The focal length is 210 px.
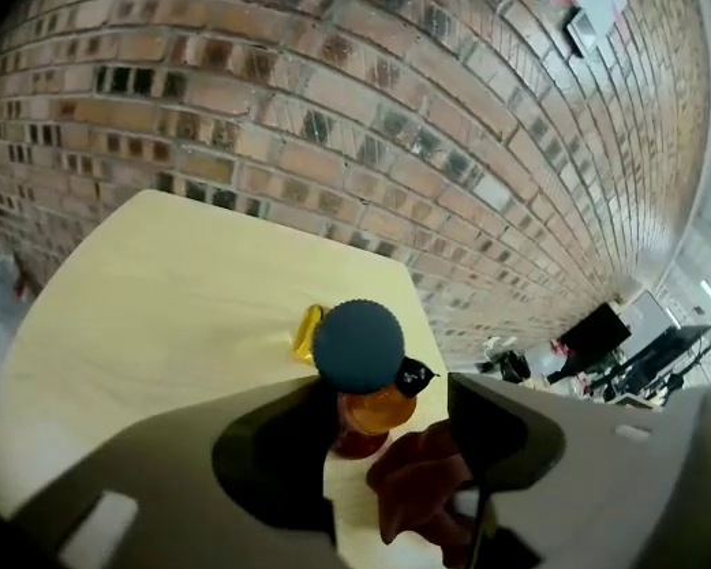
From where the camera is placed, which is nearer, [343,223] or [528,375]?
[343,223]

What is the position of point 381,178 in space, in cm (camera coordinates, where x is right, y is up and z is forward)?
(4.5, 20.0, 35.7)

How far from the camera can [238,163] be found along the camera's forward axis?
313mm

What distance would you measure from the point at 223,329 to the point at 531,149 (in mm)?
640

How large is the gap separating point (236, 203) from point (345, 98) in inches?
10.76

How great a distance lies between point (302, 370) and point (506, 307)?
0.92 m

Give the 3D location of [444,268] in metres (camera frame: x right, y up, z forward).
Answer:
(0.251, 0.046, 0.548)

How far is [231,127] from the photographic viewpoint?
0.27 metres

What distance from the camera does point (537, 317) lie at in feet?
3.04

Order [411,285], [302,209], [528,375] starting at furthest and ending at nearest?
[528,375], [411,285], [302,209]

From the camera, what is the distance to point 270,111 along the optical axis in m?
0.26

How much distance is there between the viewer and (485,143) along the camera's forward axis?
301 millimetres

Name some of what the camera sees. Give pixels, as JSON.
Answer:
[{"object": "small bottle", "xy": [374, 407]}]

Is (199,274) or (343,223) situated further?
(343,223)

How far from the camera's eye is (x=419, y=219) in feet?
1.40

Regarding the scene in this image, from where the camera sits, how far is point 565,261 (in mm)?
584

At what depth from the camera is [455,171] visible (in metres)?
0.35

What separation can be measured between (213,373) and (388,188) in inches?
15.56
